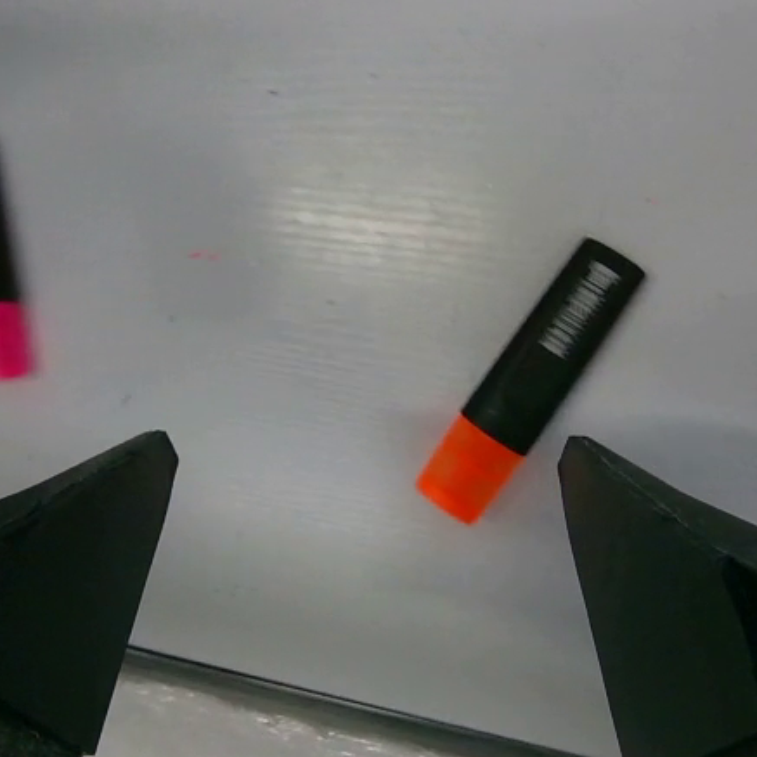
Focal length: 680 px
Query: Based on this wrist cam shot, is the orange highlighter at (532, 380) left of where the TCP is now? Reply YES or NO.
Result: NO
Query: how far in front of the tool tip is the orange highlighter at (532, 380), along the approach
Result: 6.1 cm
